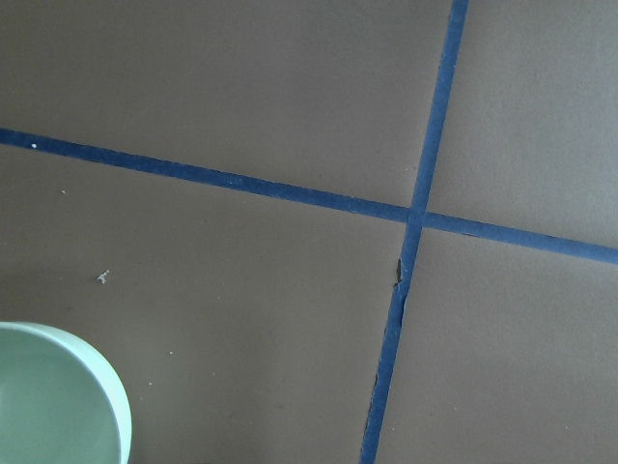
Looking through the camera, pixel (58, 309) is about 28.8 cm away.
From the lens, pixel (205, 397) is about 29.0 cm away.
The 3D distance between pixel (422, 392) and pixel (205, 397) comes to 14.1 cm.
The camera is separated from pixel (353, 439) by 29.0 cm.
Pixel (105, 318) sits 28.8 cm from the camera.
